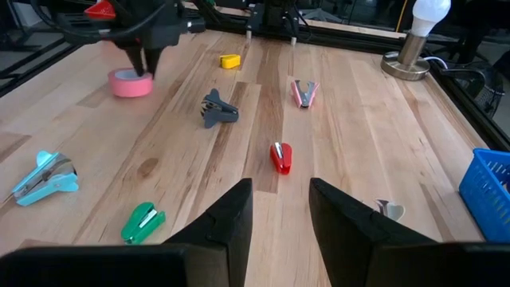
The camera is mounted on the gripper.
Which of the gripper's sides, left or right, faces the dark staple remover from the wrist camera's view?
left

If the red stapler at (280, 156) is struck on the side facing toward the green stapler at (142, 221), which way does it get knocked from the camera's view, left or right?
right

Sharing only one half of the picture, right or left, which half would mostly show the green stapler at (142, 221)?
left

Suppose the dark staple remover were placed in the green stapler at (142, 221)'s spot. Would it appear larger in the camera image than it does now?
yes

